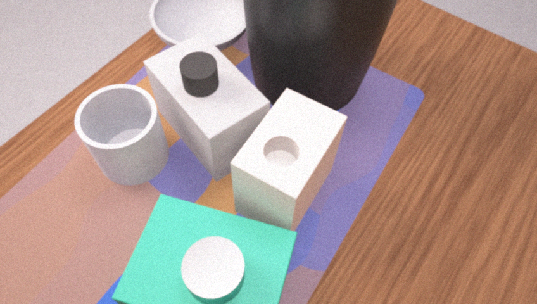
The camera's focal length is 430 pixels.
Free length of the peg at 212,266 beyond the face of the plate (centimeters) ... 2
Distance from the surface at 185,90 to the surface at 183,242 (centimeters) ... 10
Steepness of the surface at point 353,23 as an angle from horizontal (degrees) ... 88
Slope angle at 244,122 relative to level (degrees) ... 90
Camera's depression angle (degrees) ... 58
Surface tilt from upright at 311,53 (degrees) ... 3
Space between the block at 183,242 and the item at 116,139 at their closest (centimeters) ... 3
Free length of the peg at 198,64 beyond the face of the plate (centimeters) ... 2
